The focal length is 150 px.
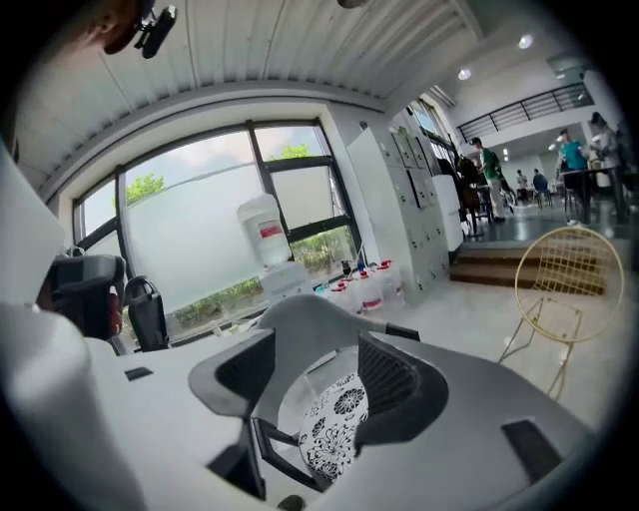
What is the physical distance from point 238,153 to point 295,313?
1.755 m

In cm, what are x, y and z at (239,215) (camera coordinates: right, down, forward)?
(-49.8, -26.9, 88.0)

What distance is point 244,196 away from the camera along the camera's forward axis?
1.394m

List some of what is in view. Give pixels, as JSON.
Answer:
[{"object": "printed cushion", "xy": [334, 424]}]

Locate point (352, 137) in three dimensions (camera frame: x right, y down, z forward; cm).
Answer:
(42.7, -145.1, 151.8)

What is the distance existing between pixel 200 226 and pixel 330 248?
147.0 cm

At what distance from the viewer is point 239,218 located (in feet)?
2.911

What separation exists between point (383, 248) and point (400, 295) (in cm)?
52.4

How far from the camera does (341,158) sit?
1.582m

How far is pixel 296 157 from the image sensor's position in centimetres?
159.5

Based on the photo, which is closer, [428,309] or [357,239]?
[428,309]

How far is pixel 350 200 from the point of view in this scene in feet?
5.687

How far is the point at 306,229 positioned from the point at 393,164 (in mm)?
1096

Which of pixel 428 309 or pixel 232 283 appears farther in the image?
pixel 232 283

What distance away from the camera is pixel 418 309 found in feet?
4.016

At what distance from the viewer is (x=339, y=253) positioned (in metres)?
1.944

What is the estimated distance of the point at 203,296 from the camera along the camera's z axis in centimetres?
126.9
